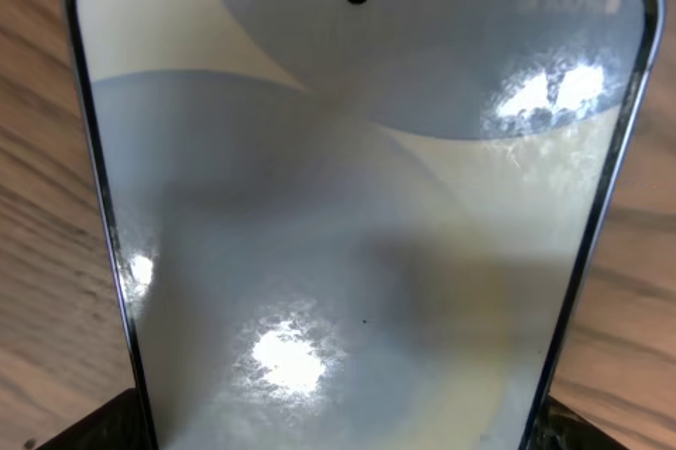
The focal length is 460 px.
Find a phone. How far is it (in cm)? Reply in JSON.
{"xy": [359, 148], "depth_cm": 6.3}
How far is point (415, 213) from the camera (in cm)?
6.7
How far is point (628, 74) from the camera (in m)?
0.060
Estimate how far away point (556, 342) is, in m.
0.075
